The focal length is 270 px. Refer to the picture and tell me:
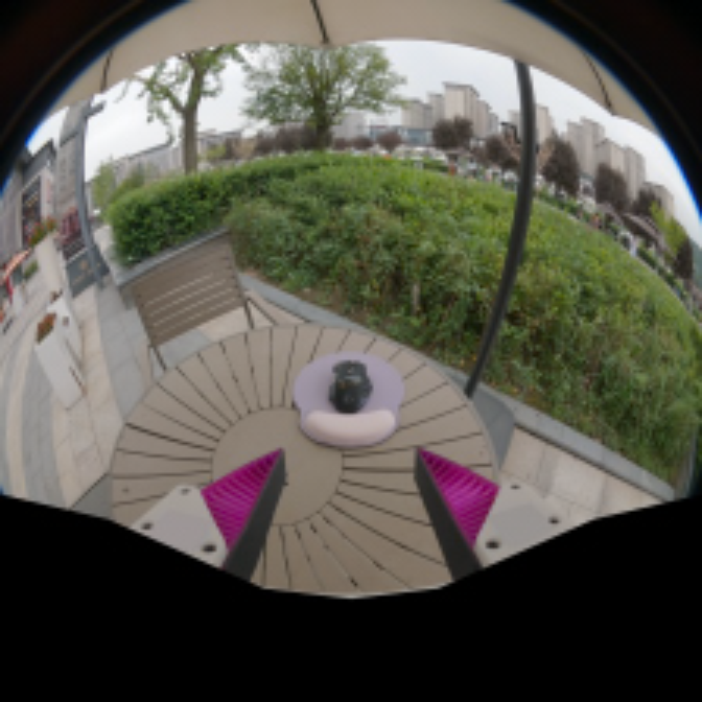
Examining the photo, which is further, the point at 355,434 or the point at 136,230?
the point at 136,230

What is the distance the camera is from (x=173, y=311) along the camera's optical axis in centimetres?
96.2

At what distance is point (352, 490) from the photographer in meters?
0.413

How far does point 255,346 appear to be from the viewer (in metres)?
0.686

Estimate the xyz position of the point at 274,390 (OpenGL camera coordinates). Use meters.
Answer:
(-0.168, -0.087, -0.577)

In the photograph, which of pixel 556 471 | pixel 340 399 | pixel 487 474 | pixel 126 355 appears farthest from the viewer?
pixel 126 355

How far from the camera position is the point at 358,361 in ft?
1.914

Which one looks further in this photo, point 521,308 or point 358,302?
point 358,302

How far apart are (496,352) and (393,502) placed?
53.78 inches

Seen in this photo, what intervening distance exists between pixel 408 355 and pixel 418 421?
19.2 centimetres

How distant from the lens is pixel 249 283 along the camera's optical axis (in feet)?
8.150

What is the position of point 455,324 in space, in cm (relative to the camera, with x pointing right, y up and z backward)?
(65.6, 16.1, -163.3)

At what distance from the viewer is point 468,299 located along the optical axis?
151.0 centimetres

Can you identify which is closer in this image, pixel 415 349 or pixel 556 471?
pixel 556 471

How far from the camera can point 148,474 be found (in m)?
0.391

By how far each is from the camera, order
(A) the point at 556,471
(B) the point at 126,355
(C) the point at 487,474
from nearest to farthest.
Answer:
(C) the point at 487,474
(A) the point at 556,471
(B) the point at 126,355

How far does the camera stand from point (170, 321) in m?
0.960

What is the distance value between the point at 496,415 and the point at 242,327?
6.228 ft

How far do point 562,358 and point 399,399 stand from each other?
4.609 ft

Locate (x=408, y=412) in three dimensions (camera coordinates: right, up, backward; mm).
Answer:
(116, -125, -535)

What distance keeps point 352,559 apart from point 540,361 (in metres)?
1.579

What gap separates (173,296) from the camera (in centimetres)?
94.8

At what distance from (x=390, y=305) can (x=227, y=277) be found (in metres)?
1.177
